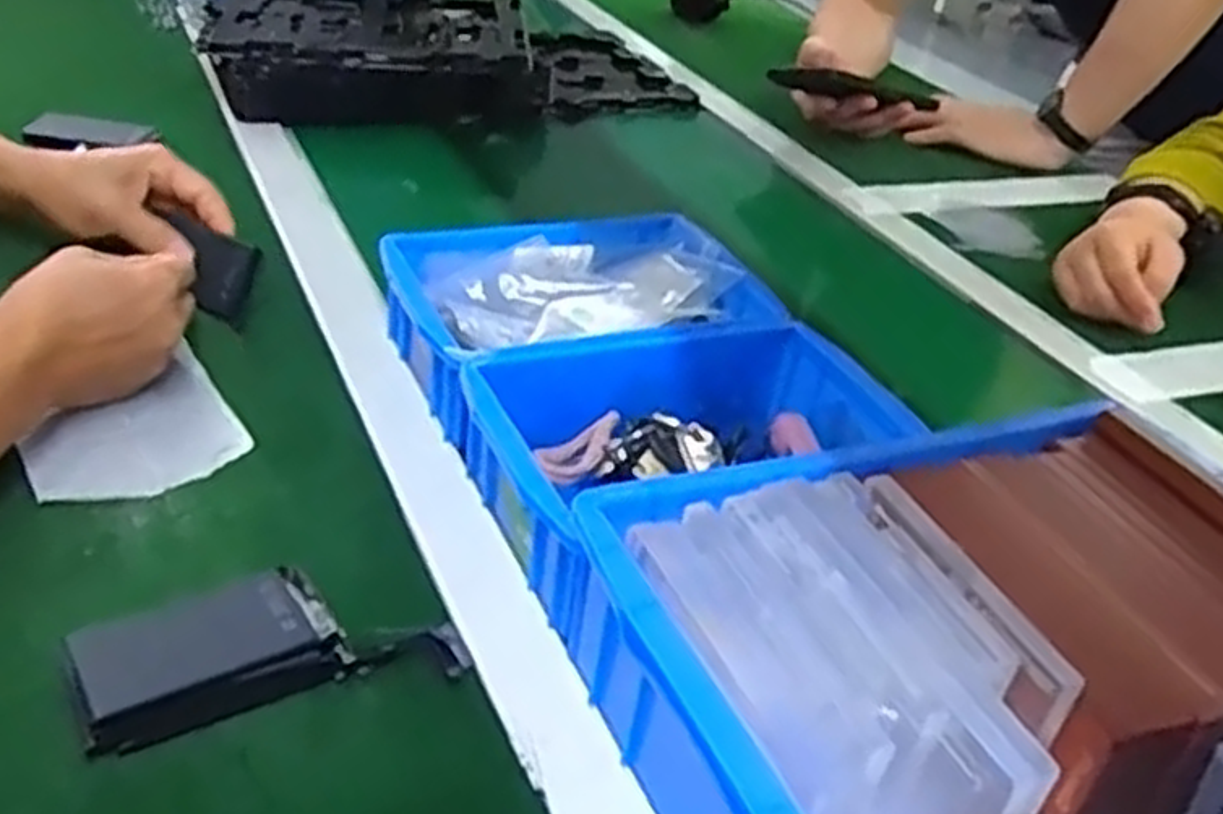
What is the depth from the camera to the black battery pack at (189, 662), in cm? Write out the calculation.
Edge pixels: (75, 699), (334, 617)
Physical span across the line of sight ≈ 10.0 cm
Span in pixels = √((334 - 75)² + (699 - 617)²) = 272 px
Focal length ≈ 1130 px
Depth = focal length × physical span / span in pixels = 1130 × 10.0 / 272 = 41.5 cm
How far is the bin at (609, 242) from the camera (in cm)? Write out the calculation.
Edge pixels: (401, 358), (711, 237)
Physical span across the line of sight ≈ 19.2 cm
Span in pixels = √((711 - 401)² + (358 - 237)²) = 333 px
Depth = focal length × physical span / span in pixels = 1130 × 19.2 / 333 = 65.2 cm
